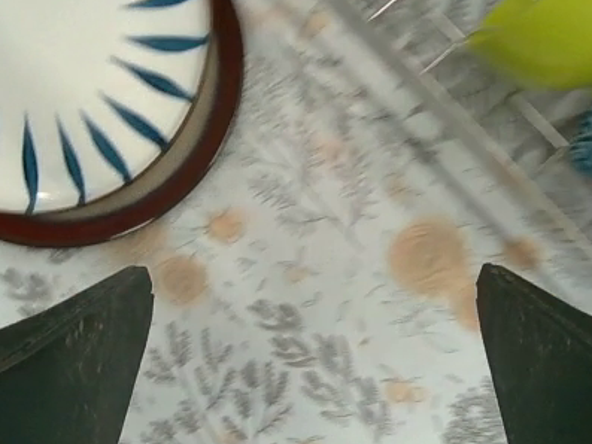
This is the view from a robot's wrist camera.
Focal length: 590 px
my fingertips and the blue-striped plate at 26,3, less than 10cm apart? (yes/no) no
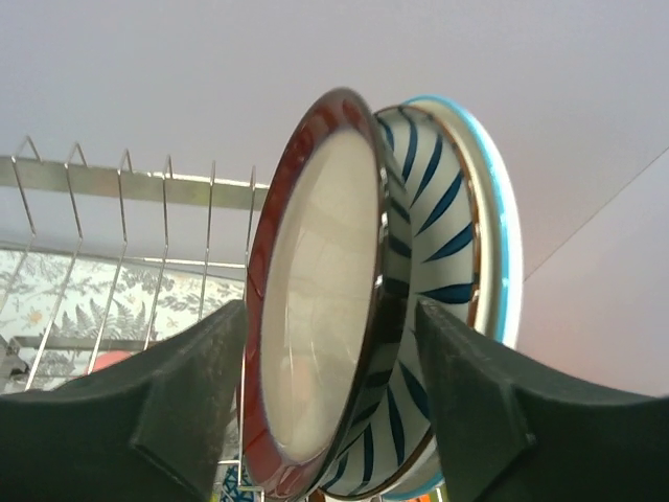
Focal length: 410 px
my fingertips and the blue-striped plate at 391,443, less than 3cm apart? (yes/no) no
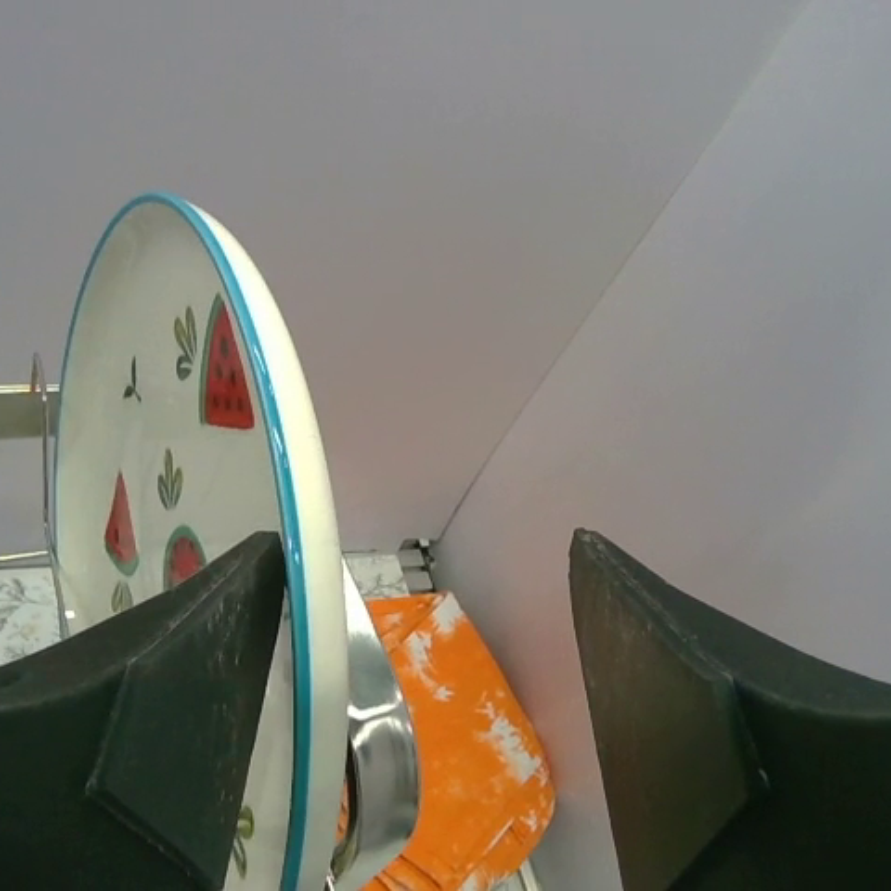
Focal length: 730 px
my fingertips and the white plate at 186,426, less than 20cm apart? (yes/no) yes
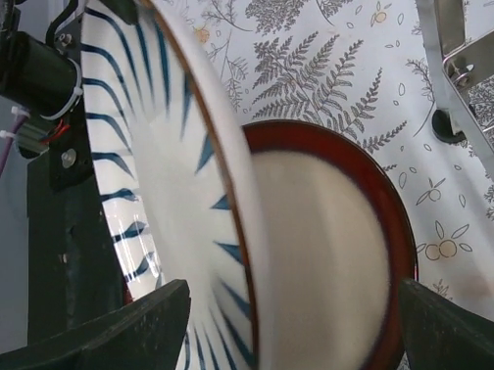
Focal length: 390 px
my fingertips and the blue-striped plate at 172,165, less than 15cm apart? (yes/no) yes
